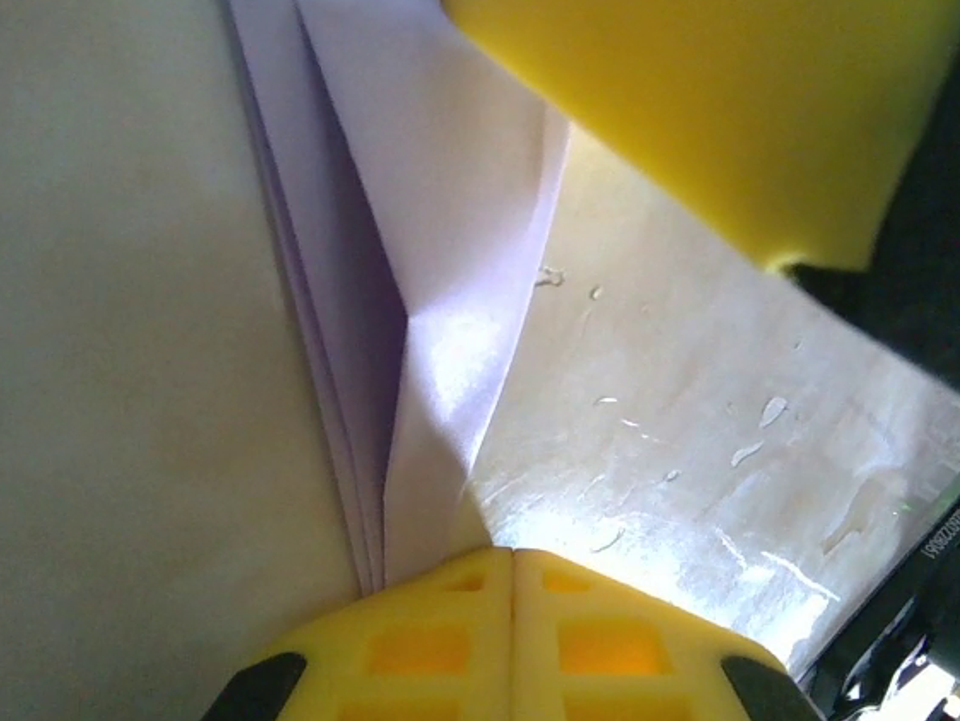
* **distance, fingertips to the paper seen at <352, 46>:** 71 millimeters
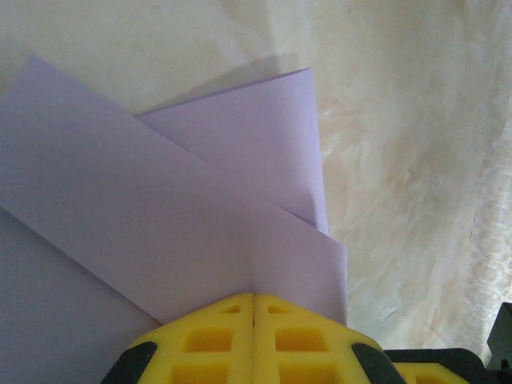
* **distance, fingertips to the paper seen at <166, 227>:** 40 millimeters
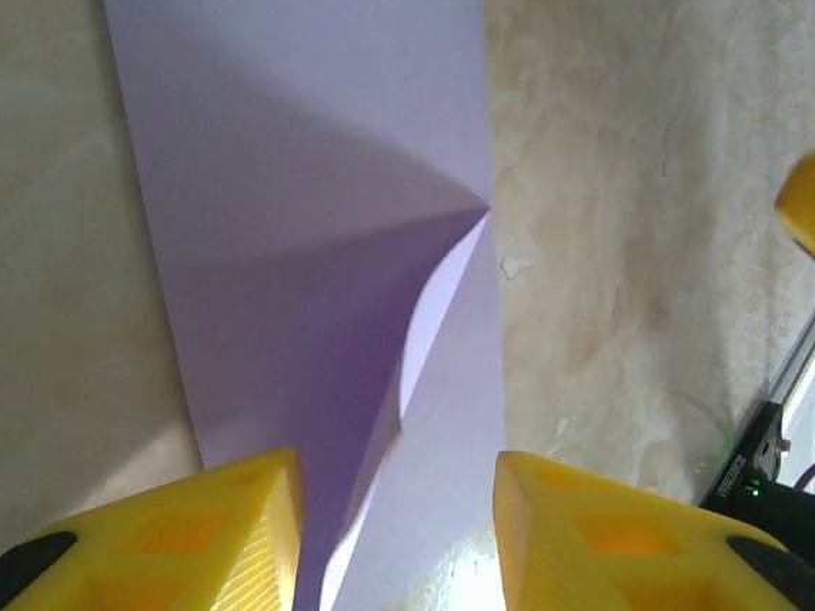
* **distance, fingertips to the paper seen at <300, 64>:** 82 millimeters
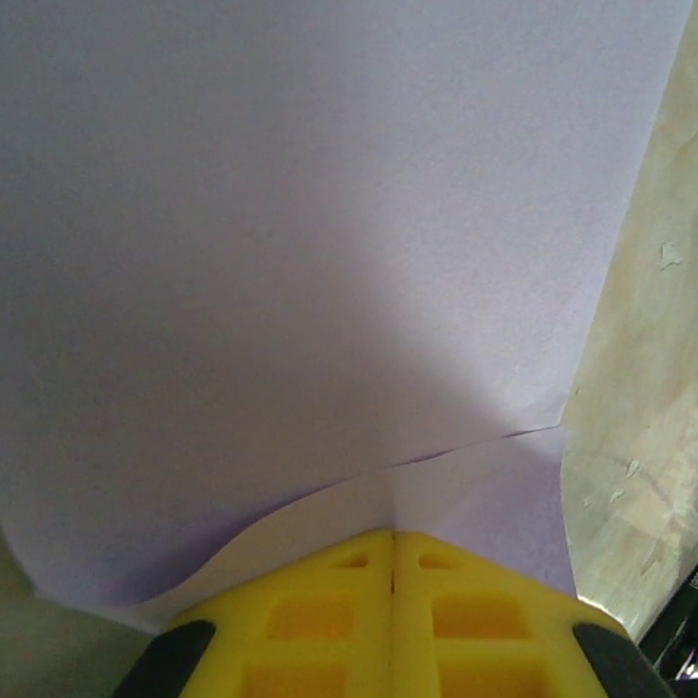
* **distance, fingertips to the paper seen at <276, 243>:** 57 millimeters
